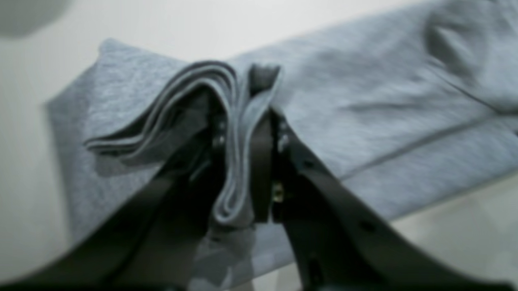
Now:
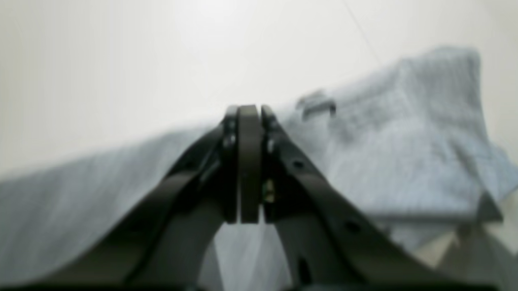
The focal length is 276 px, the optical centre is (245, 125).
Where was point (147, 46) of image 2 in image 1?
out of view
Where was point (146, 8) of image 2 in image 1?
out of view
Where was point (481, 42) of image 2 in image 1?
out of view
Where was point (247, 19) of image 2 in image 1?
out of view
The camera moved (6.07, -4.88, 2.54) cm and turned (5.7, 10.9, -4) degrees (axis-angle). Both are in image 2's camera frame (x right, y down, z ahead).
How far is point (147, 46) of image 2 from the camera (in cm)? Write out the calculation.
In image 1: out of view, so can't triangulate
Depth ≈ 23.4 cm
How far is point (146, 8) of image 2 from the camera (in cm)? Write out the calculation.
In image 1: out of view, so can't triangulate
Depth ≈ 25.0 cm
